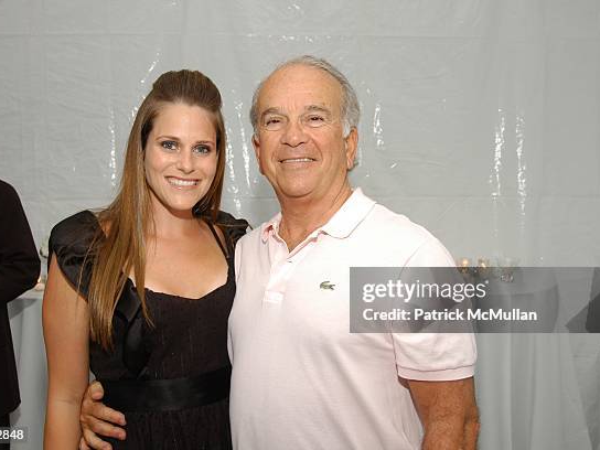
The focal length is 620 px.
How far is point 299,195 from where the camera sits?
4.89 feet

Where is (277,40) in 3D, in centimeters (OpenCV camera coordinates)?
(-11, -88, 295)

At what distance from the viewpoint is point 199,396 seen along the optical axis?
1.51 metres

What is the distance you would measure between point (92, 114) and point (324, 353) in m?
2.11

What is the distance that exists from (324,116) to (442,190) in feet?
5.50

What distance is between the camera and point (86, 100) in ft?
9.76

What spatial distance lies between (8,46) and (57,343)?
2039mm

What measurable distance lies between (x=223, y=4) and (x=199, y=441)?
2.11 metres

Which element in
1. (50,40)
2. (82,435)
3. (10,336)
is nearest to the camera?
(82,435)

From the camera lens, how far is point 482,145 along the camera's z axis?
119 inches

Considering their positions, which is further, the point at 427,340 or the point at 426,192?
the point at 426,192

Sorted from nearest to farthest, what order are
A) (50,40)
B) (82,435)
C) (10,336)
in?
(82,435) < (10,336) < (50,40)

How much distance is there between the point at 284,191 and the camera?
4.94ft

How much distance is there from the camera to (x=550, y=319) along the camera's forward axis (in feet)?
7.91

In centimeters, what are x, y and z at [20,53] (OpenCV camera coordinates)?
(-134, -82, 296)

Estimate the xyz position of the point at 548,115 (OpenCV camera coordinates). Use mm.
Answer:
(1207, -533, 3032)

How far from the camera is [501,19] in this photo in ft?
9.74

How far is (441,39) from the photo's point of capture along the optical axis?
3.00m

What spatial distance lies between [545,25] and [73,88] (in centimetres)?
229

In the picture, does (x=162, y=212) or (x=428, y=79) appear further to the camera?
(x=428, y=79)

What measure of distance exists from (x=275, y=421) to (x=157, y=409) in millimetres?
307

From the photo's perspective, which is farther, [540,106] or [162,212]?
[540,106]

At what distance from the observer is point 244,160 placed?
3.00m
